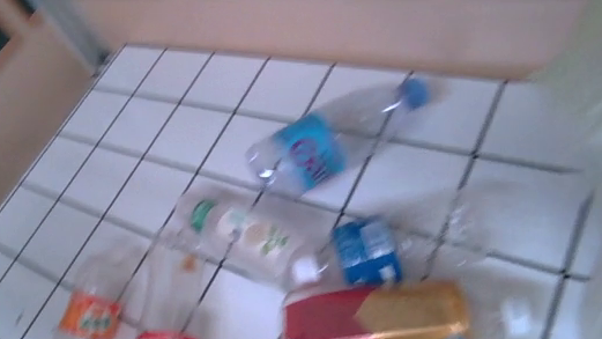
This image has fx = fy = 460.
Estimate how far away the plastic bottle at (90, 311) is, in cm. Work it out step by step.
Real size ≈ 5.5 cm
Edges: (68, 303), (118, 322)
Size in pixels = √((118 − 68)² + (322 − 303)²) = 53 px
Distance from the camera = focal length × real size / size in pixels = 460 × 5.5 / 53 = 47.7 cm
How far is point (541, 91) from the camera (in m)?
0.456
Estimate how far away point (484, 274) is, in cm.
39.4
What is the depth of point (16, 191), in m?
0.704
